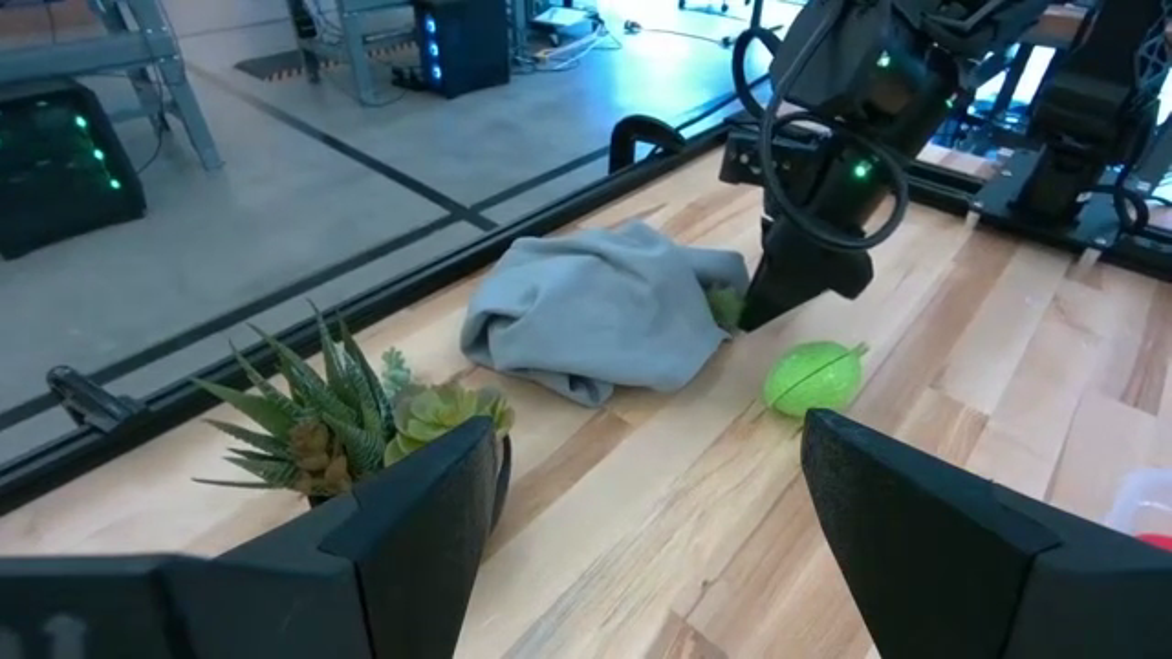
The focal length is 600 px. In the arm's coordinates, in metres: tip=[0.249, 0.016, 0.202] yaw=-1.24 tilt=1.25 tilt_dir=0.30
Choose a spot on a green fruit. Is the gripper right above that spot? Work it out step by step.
Green fruit: at (815, 376)
Going straight down, the gripper lands: below the picture
Gap right in the picture ≈ 0.150 m
Gap up in the picture ≈ 0.214 m
Picture right, in the arm's axes = (cos(yaw), sin(yaw)) = (cos(-1.24), sin(-1.24)) = (0.325, -0.946)
Picture up, in the arm's axes = (-sin(yaw), cos(yaw)) = (0.946, 0.325)
Move = gap right · picture right + gap up · picture up = 0.150 · (0.325, -0.946) + 0.214 · (0.946, 0.325) = (0.251, -0.072) m
New position = tip + move = (0.249, 0.016) + (0.251, -0.072) = (0.500, -0.056) m
Distance to move = √(0.251² + (-0.072)²) = 0.261 m
Lined up (within 0.02 m)? 0.261 ≥ 0.02, so no
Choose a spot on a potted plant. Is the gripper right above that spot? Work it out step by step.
Potted plant: at (352, 420)
Going straight down, the gripper lands: below the picture
Gap right in the picture ≈ -0.114 m
Gap up in the picture ≈ 0.121 m
Picture right, in the arm's axes = (cos(yaw), sin(yaw)) = (cos(-1.24), sin(-1.24)) = (0.325, -0.946)
Picture up, in the arm's axes = (-sin(yaw), cos(yaw)) = (0.946, 0.325)
Move = gap right · picture right + gap up · picture up = -0.114 · (0.325, -0.946) + 0.121 · (0.946, 0.325) = (0.077, 0.147) m
New position = tip + move = (0.249, 0.016) + (0.077, 0.147) = (0.326, 0.163) m
Distance to move = √(0.077² + 0.147²) = 0.166 m
Lined up (within 0.02 m)? 0.166 ≥ 0.02, so no
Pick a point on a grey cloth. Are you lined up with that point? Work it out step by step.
Grey cloth: at (588, 321)
Going straight down, the gripper lands: below the picture
Gap right in the picture ≈ 0.000 m
Gap up in the picture ≈ 0.255 m
Picture right, in the arm's axes = (cos(yaw), sin(yaw)) = (cos(-1.24), sin(-1.24)) = (0.325, -0.946)
Picture up, in the arm's axes = (-sin(yaw), cos(yaw)) = (0.946, 0.325)
Move = gap right · picture right + gap up · picture up = 0.000 · (0.325, -0.946) + 0.255 · (0.946, 0.325) = (0.241, 0.083) m
New position = tip + move = (0.249, 0.016) + (0.241, 0.083) = (0.490, 0.099) m
Distance to move = √(0.241² + 0.083²) = 0.255 m
Lined up (within 0.02 m)? 0.255 ≥ 0.02, so no
